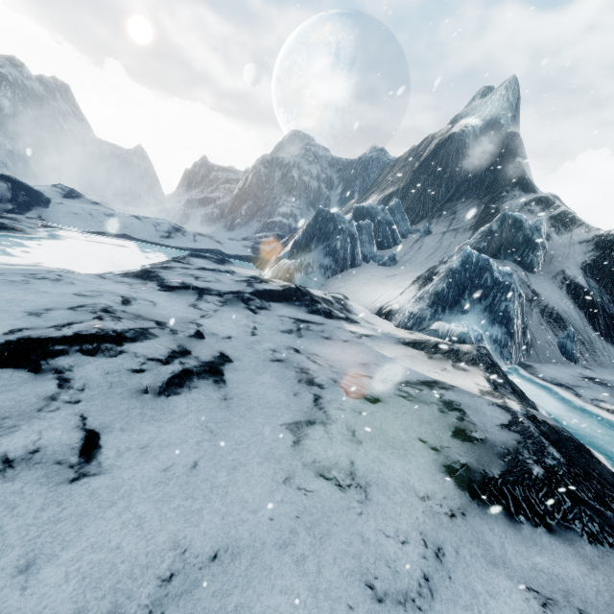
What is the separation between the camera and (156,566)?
3131 mm

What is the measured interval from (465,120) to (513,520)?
5599 cm

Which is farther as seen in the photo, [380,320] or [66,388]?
[380,320]

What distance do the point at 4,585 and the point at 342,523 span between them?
11.4 ft

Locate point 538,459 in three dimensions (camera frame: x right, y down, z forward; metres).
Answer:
(4.51, 2.96, 5.97)

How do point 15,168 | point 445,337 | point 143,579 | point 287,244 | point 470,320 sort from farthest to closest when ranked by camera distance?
point 15,168 → point 287,244 → point 470,320 → point 445,337 → point 143,579

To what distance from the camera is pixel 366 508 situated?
14.5 feet

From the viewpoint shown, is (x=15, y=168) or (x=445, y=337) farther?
(x=15, y=168)

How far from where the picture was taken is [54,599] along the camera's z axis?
8.88 feet

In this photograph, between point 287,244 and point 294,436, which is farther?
point 287,244

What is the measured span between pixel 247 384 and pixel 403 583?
15.8ft

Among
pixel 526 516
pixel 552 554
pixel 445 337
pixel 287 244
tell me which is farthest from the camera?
pixel 287 244

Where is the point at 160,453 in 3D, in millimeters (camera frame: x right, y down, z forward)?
(-2184, 2184, 4582)

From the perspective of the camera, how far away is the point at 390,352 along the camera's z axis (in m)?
12.4

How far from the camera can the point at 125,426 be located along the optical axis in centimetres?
489

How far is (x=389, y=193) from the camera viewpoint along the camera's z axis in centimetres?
4084

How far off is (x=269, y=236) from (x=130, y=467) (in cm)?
5027

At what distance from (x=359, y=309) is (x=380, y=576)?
1791cm

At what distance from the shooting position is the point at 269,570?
11.1 feet

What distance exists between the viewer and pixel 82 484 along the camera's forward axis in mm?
3770

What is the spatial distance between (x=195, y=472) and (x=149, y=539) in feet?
3.48

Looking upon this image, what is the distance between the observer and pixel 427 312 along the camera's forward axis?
18.7 metres

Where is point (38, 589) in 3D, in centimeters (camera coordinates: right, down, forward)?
(-240, 252, 274)
